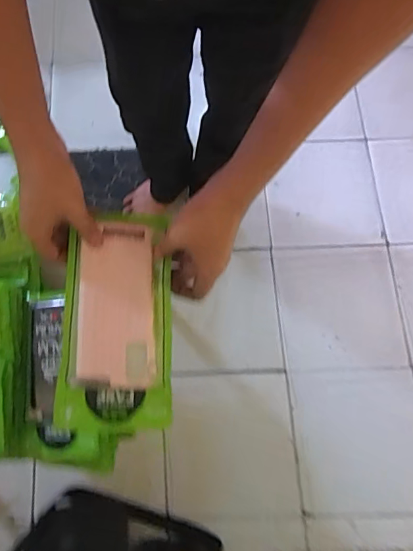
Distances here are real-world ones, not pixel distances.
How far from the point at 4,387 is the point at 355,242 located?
969 millimetres

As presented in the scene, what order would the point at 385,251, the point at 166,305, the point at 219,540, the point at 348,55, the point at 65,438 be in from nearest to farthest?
the point at 348,55 < the point at 166,305 < the point at 65,438 < the point at 219,540 < the point at 385,251

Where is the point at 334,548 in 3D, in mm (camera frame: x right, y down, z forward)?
(261, 570, 1167)

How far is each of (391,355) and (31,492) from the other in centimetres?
89.9

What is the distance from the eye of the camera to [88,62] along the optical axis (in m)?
1.03

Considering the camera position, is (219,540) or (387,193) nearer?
(219,540)

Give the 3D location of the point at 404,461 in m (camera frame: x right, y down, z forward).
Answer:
(0.436, 0.404, 1.218)

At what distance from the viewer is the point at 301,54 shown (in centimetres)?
36.1

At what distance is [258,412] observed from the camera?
121.4 cm

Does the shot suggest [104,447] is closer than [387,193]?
Yes

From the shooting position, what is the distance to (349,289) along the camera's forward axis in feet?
4.17

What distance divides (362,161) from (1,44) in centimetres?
112.2

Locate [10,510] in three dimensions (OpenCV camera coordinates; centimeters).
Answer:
(-43.2, 49.8, 105.6)

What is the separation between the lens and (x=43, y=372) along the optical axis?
0.64m

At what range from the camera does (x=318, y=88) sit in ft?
1.18

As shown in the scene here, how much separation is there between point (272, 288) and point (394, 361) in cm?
32.8

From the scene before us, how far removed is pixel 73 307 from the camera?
45.5 cm

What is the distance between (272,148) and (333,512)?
101.5 cm

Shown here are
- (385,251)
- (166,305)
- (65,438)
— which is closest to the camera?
(166,305)

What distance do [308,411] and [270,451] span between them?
129 mm

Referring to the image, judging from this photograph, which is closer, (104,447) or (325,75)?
(325,75)

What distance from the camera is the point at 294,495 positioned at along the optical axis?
117.4cm

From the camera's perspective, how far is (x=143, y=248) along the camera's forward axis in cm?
48.7
